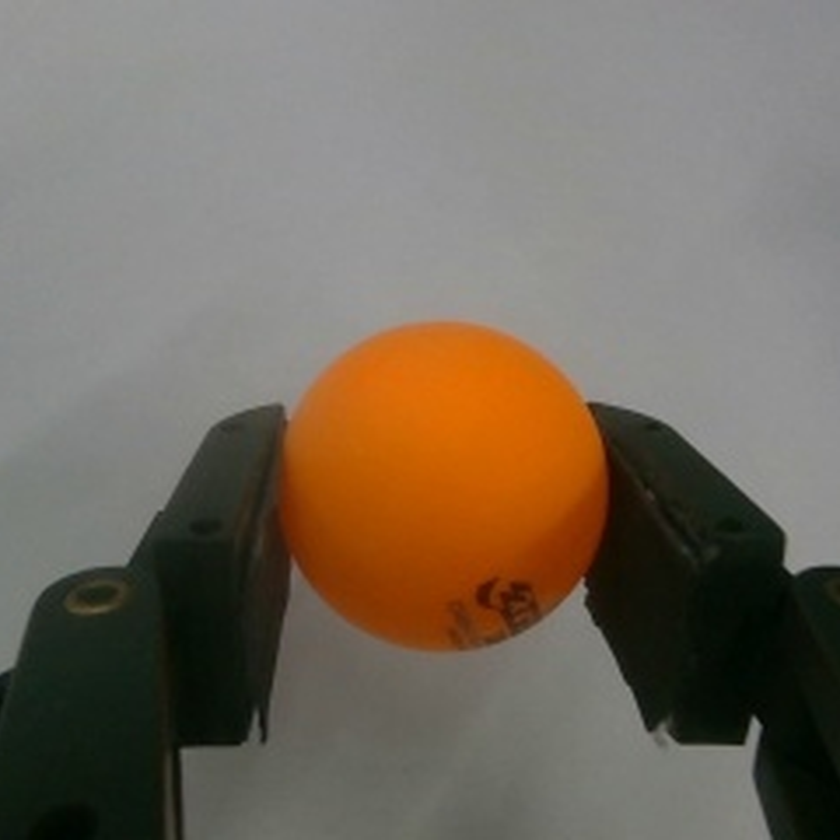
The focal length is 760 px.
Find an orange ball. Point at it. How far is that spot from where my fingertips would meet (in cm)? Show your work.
Where the fingertips would meet: at (425, 470), depth ≈ 11.4 cm
Orange ball: at (446, 463), depth ≈ 6.8 cm
Forward = object depth − fingertip depth = 6.8 − 11.4 = -4.6 cm
Right of the fingertips ≈ -0.2 cm
Down from the fingertips ≈ -0.4 cm
Straight-line distance = √(forward² + right² + down²) = √((-4.6)² + (-0.2)² + (-0.4)²) = 4.6 cm
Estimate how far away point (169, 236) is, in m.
0.169
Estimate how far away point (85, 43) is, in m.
0.189
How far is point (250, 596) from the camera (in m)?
0.075
